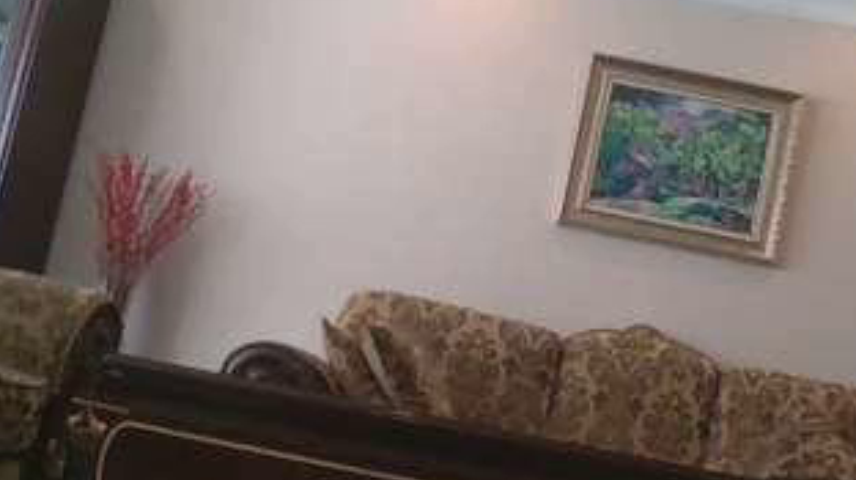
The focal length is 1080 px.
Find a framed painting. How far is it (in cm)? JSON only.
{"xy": [684, 152], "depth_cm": 392.7}
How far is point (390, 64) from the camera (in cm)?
396.2
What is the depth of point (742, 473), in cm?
328.5
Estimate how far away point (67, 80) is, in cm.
376.9
